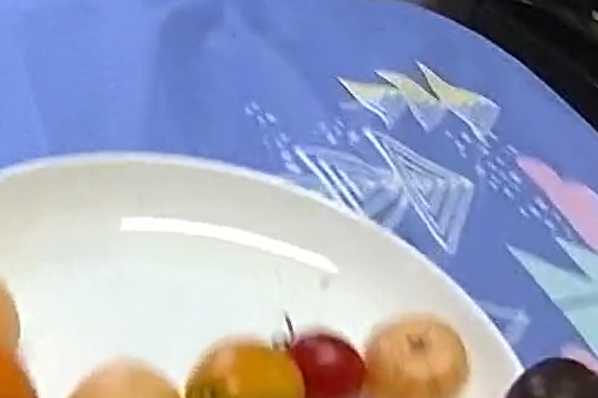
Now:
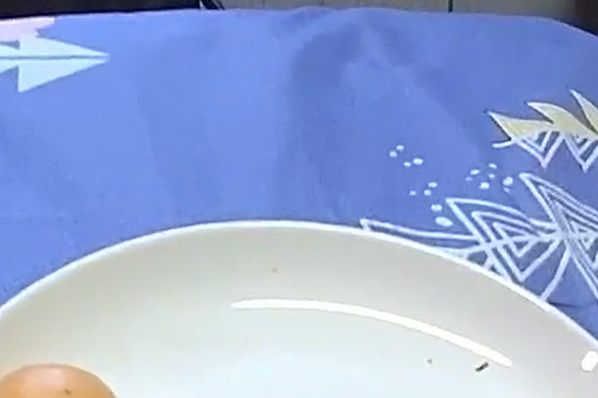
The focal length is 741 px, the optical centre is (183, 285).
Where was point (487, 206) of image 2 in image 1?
[333, 155]
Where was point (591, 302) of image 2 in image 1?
[427, 237]
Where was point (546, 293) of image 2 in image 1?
[387, 226]
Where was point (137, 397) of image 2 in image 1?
[25, 298]
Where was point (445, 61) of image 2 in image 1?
[301, 34]
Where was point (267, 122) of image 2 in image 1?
[136, 79]
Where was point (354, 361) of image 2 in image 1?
[213, 273]
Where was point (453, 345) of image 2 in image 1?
[300, 263]
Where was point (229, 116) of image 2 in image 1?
[101, 73]
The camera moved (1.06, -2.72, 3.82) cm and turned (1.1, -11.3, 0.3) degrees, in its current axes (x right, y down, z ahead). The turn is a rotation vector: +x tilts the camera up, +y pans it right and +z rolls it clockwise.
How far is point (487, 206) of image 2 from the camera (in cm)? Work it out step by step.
In image 1: (333, 155)
Lens distortion: too large to triangulate
Depth by eye ≈ 35.4 cm
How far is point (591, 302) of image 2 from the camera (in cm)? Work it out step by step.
In image 1: (427, 237)
Lens distortion: too large to triangulate
Depth by eye ≈ 30.7 cm
